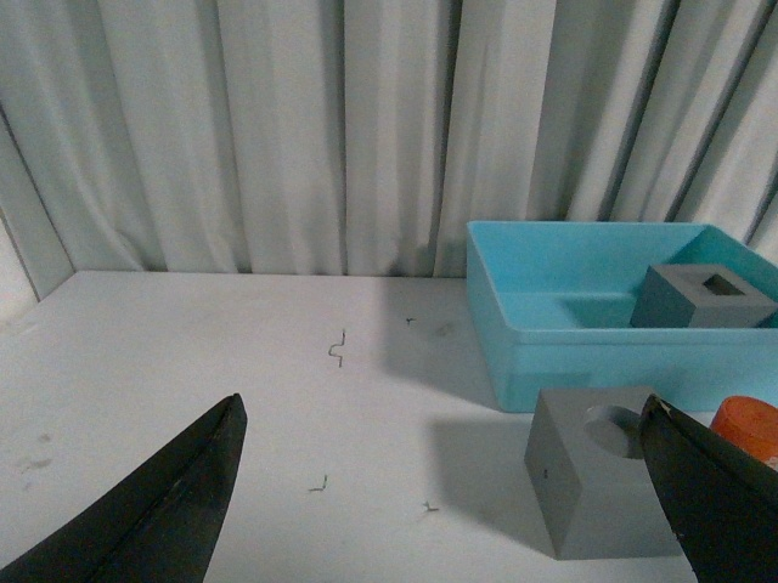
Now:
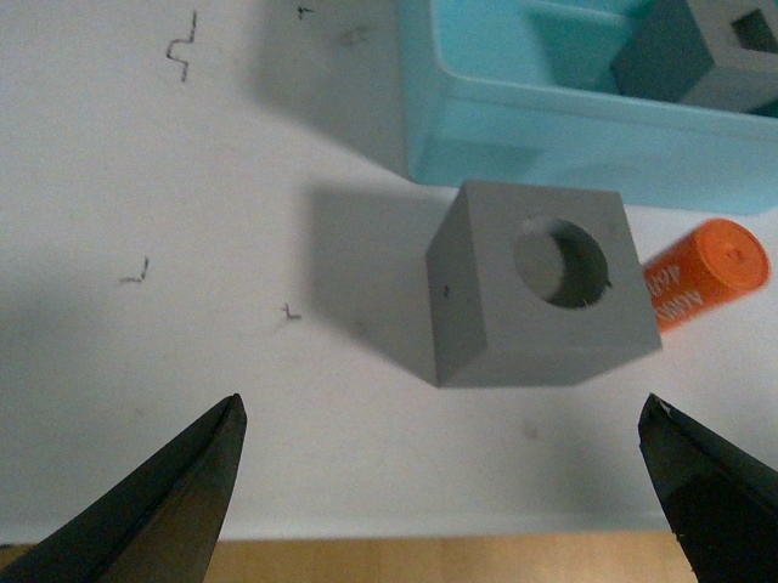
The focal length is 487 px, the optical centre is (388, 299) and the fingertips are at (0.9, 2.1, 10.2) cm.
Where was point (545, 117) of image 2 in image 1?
[587, 348]
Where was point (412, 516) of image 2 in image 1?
out of view
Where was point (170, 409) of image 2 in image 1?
[349, 580]
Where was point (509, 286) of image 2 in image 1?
[589, 448]
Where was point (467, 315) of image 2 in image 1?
[563, 478]
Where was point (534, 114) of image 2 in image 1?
[579, 348]
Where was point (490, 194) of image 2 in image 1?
[560, 395]
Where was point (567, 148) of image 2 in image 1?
[608, 369]
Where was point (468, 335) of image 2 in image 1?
[568, 492]
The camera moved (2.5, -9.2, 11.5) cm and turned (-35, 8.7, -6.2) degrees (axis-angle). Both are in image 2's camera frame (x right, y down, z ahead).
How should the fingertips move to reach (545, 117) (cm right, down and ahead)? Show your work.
Match in image 1: (587, 348)
Lens distortion: small
With the camera's turn undone = (587, 348) rotated by (35, -8.7, 6.2) degrees = (532, 53)
Disparity in y = 53 − 117 = -64 px
Pixels from centre = 53 − 299 = -246 px
Depth = (focal length × move down − pixels from centre × move ahead) / disparity = (487 × (-9.2) − (-246) × 11.5) / (-64) = (-4480.4 − (-2829)) / (-64) = -1651.4 / (-64) = 25.8 cm
Right of the camera = (x − centre x) × depth / focal length = (545 − 388) × 25.8 / 487 = 8.3 cm
Down from the camera = (y − centre y) × depth / focal length = (117 − 299) × 25.8 / 487 = -9.6 cm
From the fingertips = (right, down, depth) − fingertips = (8.3, -9.6, 25.8) − (0.9, 2.1, 10.2) = (7.4, -11.7, 15.6) cm
Between the fingers? no
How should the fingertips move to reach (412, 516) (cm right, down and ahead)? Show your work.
Match in image 1: out of view, so can't triangulate
Depth by eye ≈ 25.4 cm
Right of the camera = (x − centre x) × depth / focal length = (412 − 388) × 25.4 / 487 = 1.3 cm
Down from the camera = (y − centre y) × depth / focal length = (516 − 299) × 25.4 / 487 = 11.3 cm
From the fingertips = (right, down, depth) − fingertips = (1.3, 11.3, 25.4) − (0.9, 2.1, 10.2) = (0.4, 9.2, 15.2) cm
Between the fingers? no
